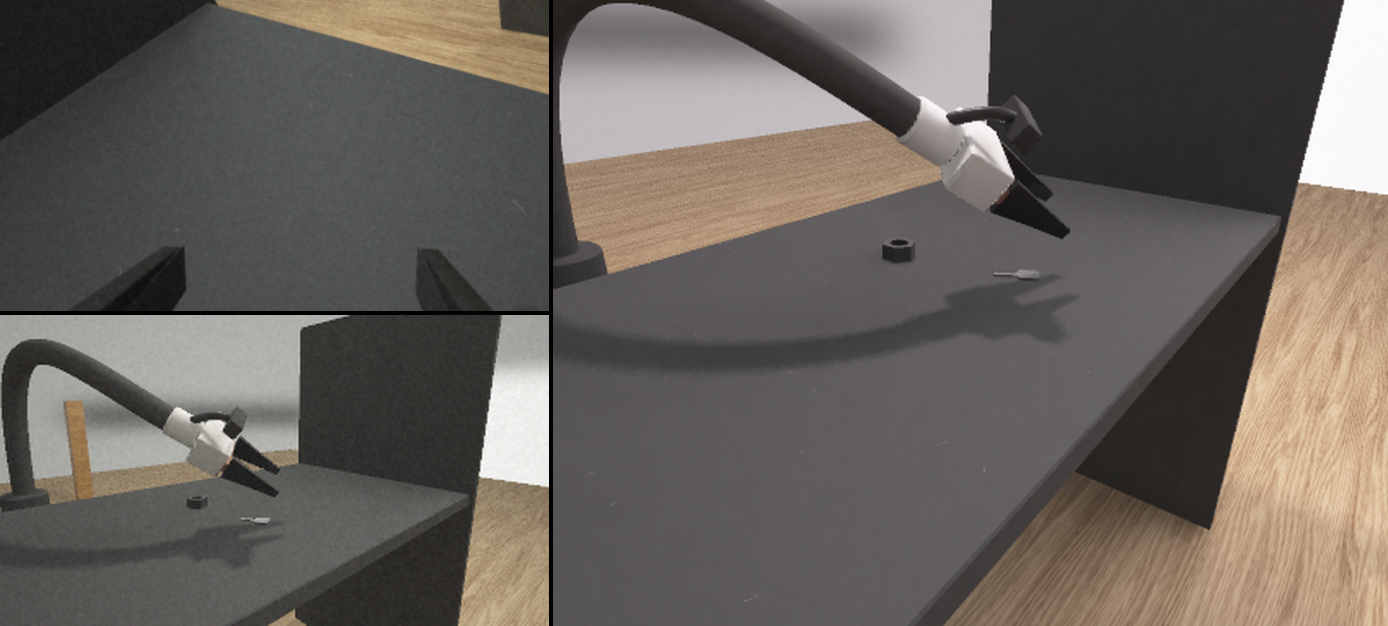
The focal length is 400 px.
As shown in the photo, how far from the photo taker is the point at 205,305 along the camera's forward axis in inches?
9.09

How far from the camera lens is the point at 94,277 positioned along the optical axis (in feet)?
0.945

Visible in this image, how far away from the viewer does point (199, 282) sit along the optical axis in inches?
9.61

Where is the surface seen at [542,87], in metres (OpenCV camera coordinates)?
(0.798, -0.201, 1.058)

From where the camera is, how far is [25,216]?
0.381 m

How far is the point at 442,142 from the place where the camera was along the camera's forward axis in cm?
22.6

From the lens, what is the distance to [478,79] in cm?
24.6

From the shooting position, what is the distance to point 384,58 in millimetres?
308

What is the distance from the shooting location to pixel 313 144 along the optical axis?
277 millimetres

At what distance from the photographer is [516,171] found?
0.631ft
